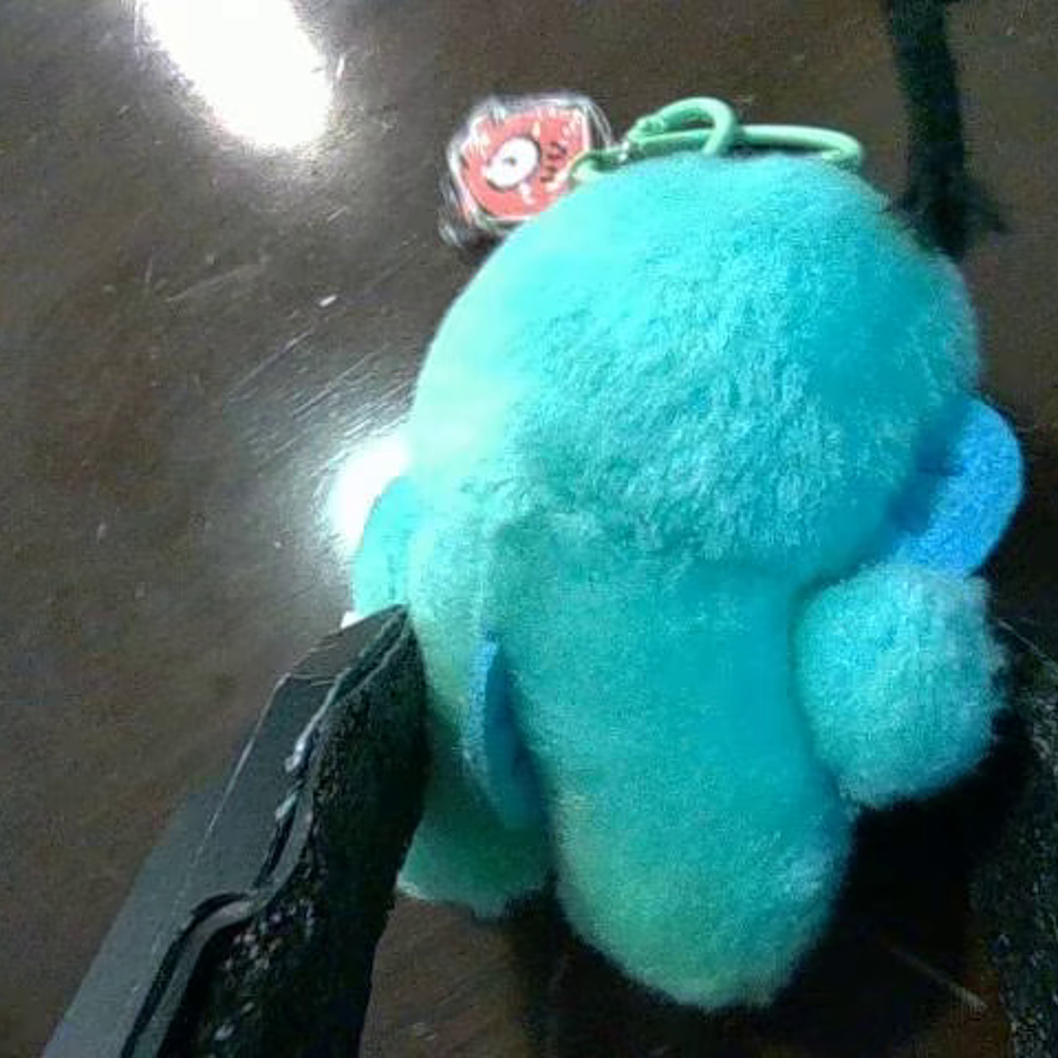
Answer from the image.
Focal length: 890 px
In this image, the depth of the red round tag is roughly 15.4 cm.
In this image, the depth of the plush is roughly 8.2 cm.
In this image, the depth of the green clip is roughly 13.9 cm.
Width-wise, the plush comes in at 6.0 cm.
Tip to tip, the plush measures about 8.4 cm.
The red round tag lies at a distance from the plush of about 10.1 cm.
